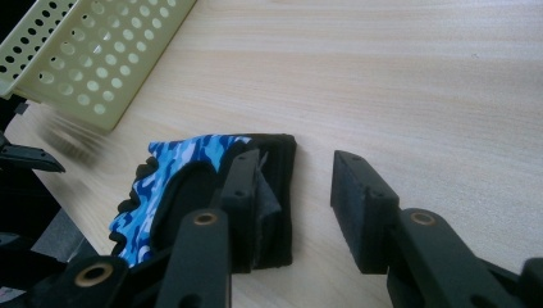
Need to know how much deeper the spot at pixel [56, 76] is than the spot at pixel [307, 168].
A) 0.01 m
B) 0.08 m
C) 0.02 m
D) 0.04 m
B) 0.08 m
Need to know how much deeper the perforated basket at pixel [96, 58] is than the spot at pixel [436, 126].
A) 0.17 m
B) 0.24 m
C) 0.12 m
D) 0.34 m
C) 0.12 m
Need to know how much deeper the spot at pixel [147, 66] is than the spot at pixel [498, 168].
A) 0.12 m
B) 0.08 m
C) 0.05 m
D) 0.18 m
D) 0.18 m
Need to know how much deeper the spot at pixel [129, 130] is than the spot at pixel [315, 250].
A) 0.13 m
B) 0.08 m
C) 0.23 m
A) 0.13 m
